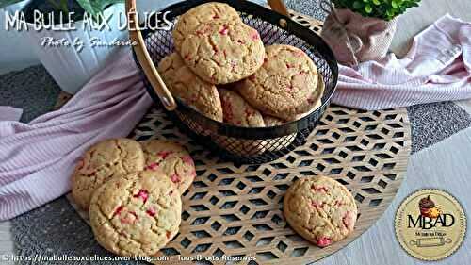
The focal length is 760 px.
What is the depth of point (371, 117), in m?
0.848
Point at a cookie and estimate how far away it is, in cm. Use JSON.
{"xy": [136, 213], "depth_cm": 70.9}
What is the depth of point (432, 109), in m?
0.863
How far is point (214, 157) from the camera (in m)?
0.804
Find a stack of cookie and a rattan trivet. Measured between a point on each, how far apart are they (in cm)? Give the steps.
Stack of cookie: pixel (133, 192), depth ~ 71.9 cm
Rattan trivet: pixel (260, 189), depth ~ 78.1 cm
Offset in the image plane ~ 12.3 cm
Depth offset = 78.1 - 71.9 = 6.2 cm
Total distance = sqrt(offset in the image plane**2 + depth offset**2) = sqrt(12.3**2 + 6.2**2) = 13.8 cm
